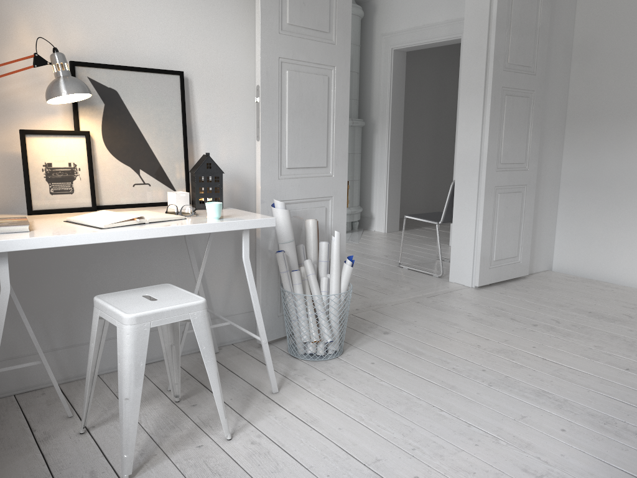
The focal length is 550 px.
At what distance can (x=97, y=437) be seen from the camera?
2026mm

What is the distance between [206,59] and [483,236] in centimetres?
243

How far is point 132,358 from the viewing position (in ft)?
5.78

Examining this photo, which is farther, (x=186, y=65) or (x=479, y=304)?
(x=479, y=304)

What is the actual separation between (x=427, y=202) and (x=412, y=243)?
7.91 ft

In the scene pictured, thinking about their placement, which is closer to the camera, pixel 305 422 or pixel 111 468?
pixel 111 468

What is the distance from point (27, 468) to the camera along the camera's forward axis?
1.83 m

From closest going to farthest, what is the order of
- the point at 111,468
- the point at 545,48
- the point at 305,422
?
1. the point at 111,468
2. the point at 305,422
3. the point at 545,48

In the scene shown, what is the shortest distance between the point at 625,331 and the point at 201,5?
2.97 m

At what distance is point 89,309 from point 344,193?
151cm

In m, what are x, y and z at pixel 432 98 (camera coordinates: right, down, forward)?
(1.65, -2.01, 8.00)

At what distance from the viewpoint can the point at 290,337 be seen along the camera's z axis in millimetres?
3080

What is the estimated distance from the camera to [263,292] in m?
2.87

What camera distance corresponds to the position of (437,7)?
5.75m

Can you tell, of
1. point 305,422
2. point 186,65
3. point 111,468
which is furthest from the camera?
point 186,65

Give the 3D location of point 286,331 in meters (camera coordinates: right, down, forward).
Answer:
(-0.17, 0.49, 2.87)

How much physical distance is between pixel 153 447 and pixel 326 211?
1.62m

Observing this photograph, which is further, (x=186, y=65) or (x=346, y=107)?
(x=346, y=107)

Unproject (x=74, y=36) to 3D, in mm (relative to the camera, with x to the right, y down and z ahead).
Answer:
(-1016, -835, 2296)

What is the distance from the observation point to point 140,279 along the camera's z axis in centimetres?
262

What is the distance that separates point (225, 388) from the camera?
8.00 ft

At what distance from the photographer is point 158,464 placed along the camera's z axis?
186cm

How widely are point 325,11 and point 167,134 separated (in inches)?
43.6
